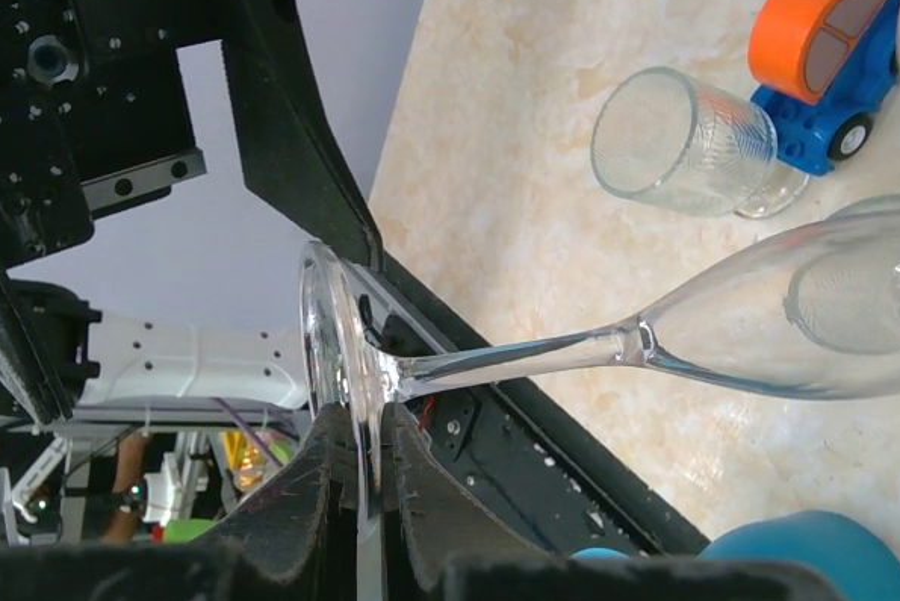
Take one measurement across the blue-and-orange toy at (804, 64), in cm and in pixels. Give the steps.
True size ≈ 7.0 cm
Edge pixels: (749, 61), (896, 71)
Size in the image = √((896 - 749)² + (71 - 61)²) = 147 px
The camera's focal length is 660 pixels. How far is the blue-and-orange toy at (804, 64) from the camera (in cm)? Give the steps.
Depth = focal length · true size / size in the image = 660 · 7.0 / 147 = 31.4 cm
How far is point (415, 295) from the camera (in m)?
0.745
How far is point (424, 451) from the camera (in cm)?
11.0
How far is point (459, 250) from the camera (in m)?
0.674
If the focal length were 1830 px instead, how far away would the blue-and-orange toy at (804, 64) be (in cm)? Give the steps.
Depth = focal length · true size / size in the image = 1830 · 7.0 / 147 = 87.1 cm
